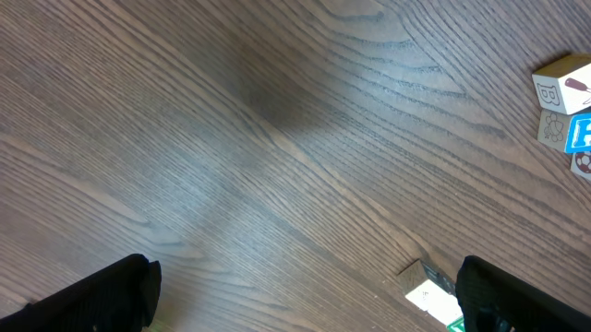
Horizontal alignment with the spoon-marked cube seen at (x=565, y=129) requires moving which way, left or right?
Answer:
right
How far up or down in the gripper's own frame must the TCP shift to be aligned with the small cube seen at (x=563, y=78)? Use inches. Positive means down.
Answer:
-1.4
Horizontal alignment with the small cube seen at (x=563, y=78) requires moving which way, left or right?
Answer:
right
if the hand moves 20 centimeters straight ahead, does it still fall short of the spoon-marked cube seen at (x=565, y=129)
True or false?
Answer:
False
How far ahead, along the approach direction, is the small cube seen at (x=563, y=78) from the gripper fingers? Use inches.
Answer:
5.6
